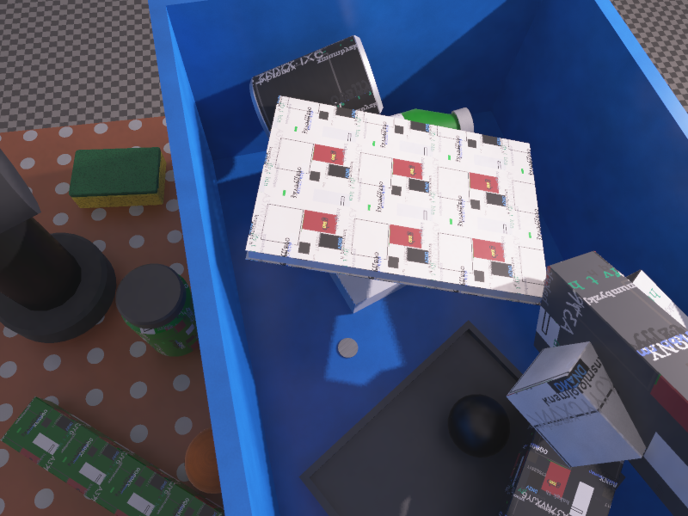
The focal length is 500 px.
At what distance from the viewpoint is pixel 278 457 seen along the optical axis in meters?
0.48

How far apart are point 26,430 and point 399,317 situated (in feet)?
1.21

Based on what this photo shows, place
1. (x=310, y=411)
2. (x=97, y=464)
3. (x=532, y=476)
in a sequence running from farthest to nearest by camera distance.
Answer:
(x=310, y=411), (x=97, y=464), (x=532, y=476)

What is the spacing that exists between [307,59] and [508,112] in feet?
0.99

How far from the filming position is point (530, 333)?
0.54 m

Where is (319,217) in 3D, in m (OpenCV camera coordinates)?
(-0.019, -0.031, 0.382)

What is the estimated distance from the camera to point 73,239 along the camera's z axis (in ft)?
1.72

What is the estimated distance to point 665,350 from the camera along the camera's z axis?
0.29 m

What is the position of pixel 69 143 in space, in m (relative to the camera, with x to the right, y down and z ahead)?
(-0.340, -0.142, 0.618)

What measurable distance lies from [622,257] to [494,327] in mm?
144

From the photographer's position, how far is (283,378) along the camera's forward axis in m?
0.51

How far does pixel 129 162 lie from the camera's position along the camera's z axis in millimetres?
574

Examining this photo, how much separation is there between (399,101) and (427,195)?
0.794 feet

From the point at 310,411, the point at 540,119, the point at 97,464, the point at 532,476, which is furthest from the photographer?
the point at 540,119

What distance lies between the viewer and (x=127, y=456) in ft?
1.45

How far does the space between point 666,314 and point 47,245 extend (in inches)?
19.10

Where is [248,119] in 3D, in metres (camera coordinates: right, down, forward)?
(-0.108, -0.157, 0.568)

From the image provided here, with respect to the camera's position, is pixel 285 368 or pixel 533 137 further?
pixel 533 137

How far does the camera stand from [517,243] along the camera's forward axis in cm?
40.1

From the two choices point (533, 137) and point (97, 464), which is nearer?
point (97, 464)

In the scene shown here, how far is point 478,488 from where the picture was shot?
47.2cm

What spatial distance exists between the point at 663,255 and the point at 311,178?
314 millimetres

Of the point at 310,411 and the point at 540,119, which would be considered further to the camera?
the point at 540,119
